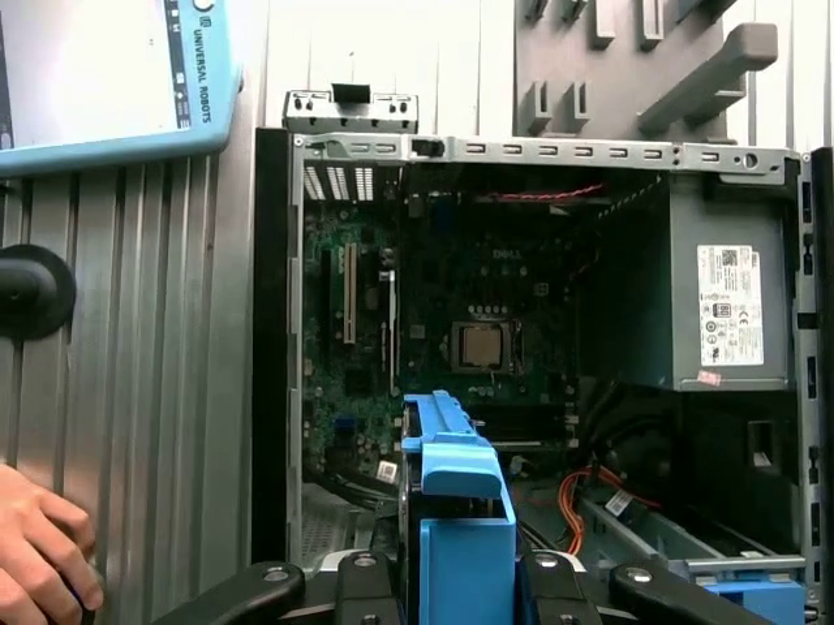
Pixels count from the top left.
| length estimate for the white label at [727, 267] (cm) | 7.6 |
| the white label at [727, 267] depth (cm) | 32.9 |
